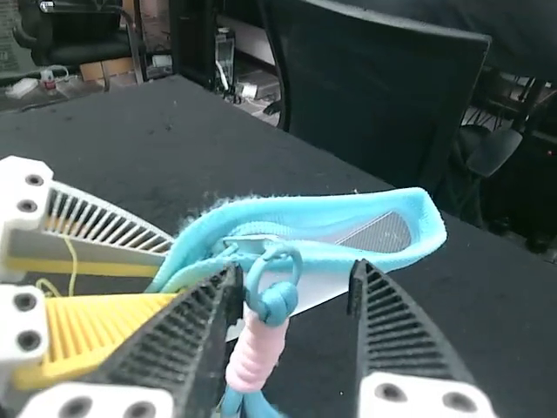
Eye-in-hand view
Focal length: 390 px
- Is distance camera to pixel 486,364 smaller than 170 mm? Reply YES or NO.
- NO
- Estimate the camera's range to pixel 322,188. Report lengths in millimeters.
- 477 mm
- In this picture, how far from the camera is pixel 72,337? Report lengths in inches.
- 5 in
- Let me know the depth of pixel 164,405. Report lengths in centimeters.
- 7 cm
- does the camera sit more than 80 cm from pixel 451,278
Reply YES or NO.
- NO
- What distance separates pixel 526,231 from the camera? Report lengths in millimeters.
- 1332 mm
